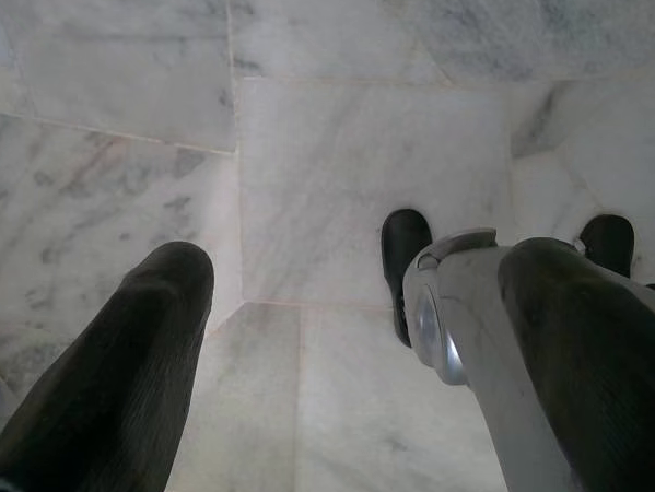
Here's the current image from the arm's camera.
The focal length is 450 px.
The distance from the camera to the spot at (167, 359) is 70 millimetres.
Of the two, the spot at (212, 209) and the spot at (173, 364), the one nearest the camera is the spot at (173, 364).
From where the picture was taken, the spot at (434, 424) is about 632 millimetres away.
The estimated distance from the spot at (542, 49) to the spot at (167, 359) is 650 millimetres.
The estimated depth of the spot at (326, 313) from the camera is 621 millimetres.
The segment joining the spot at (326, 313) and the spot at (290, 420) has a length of 168 millimetres.
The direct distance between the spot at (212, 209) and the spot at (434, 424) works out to 437 millimetres.
